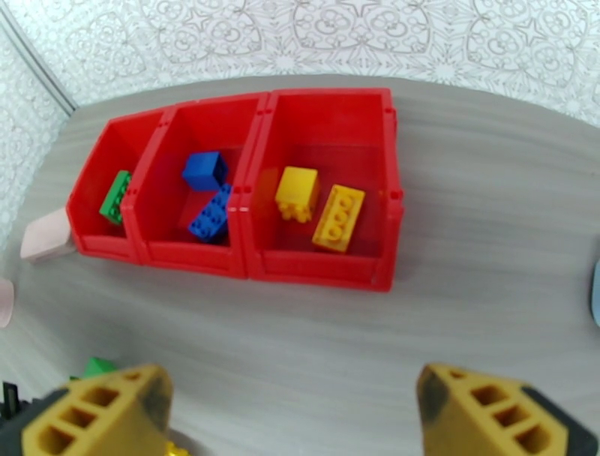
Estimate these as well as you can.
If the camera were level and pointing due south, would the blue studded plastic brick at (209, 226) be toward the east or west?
east
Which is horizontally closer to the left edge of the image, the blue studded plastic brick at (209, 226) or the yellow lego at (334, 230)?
the blue studded plastic brick
